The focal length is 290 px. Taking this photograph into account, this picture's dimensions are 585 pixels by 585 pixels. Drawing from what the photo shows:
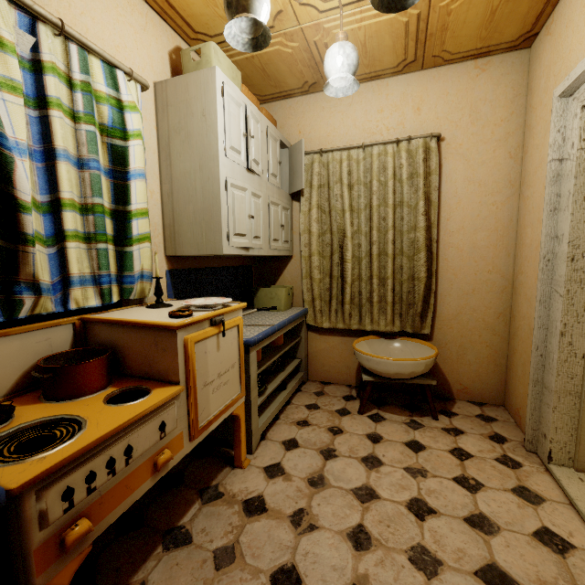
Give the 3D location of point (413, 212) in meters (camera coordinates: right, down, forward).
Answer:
(1.05, -0.70, 2.55)

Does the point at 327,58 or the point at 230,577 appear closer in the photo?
the point at 230,577

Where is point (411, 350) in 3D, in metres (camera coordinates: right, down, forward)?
(1.10, 0.54, 2.70)

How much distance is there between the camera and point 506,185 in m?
2.42

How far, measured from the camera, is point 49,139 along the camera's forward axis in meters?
1.29

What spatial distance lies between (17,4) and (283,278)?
8.07 ft

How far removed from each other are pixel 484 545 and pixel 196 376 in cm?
155

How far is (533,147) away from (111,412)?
3.08 metres

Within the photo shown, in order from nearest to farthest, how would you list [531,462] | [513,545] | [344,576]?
[344,576], [513,545], [531,462]

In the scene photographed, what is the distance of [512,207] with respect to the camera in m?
2.42

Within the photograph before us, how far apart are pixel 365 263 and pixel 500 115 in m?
1.59

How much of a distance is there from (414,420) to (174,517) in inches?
71.9

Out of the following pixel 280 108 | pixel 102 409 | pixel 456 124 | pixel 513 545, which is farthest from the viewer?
pixel 280 108

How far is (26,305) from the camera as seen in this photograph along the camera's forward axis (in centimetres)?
118

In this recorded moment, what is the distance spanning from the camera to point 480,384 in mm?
2648

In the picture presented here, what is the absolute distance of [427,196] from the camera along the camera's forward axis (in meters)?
2.49

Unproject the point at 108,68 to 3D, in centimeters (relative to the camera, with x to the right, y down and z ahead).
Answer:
(-95, -116, 151)

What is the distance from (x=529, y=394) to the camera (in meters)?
1.97

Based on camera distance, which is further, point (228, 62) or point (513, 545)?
point (228, 62)

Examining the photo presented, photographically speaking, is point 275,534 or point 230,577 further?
point 275,534

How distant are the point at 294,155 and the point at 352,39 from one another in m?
0.95

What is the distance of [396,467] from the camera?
185 centimetres

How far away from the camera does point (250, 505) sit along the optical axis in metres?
1.59
